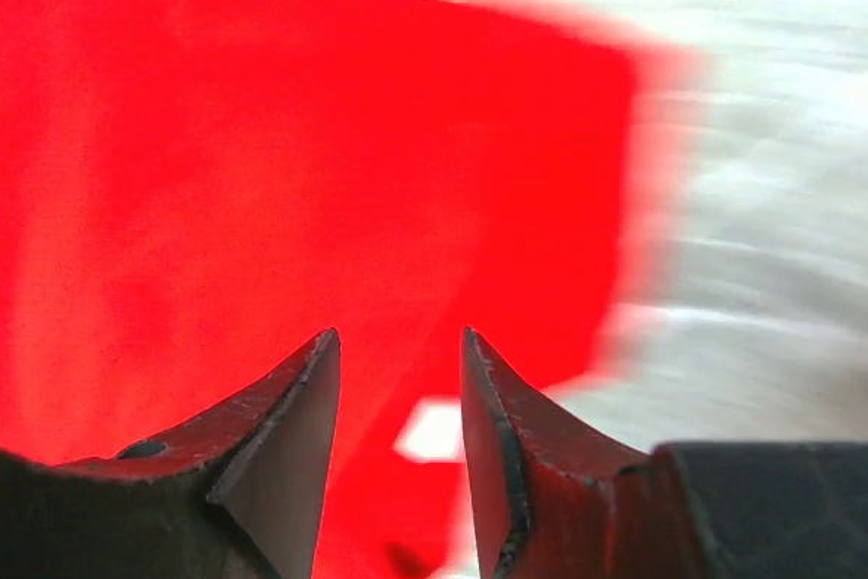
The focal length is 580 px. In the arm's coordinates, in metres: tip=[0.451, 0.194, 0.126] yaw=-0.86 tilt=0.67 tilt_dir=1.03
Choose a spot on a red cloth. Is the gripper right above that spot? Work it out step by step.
Red cloth: pixel (215, 155)
Where the gripper would land: (468, 255)
Offset right in the picture ≈ -0.118 m
Offset up in the picture ≈ 0.041 m
Picture right, in the arm's axes = (cos(yaw), sin(yaw)) = (cos(-0.86), sin(-0.86)) = (0.652, -0.758)
Picture up, in the arm's axes = (-sin(yaw), cos(yaw)) = (0.758, 0.652)
Move = offset right × picture right + offset up × picture up = -0.118 × (0.652, -0.758) + 0.041 × (0.758, 0.652) = (-0.046, 0.116) m
New position = tip + move = (0.451, 0.194) + (-0.046, 0.116) = (0.405, 0.310) m
Distance to move = √((-0.046)² + 0.116²) = 0.125 m
Lined up (within 0.02 m)? 0.125 ≥ 0.02, so no
